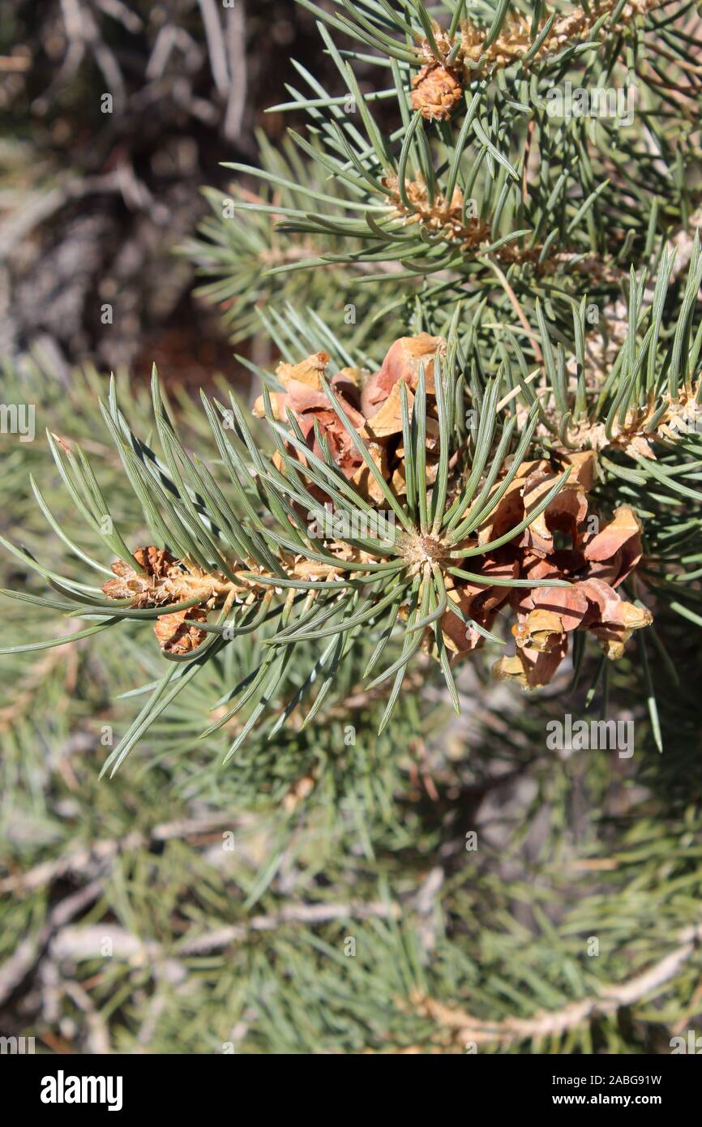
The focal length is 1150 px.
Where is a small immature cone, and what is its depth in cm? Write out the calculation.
Location: (142, 581)
Endpoints: (109, 597), (173, 559)
Size in pixels = √((173 − 109)² + (597 − 559)²) = 74 px
Actual size ≈ 1.7 cm
Depth = focal length × actual size ÷ size in pixels = 1150 × 1.7 ÷ 74 = 26.4 cm
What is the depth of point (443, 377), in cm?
26.0
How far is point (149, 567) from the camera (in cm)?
26.1
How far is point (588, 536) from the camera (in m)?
0.274
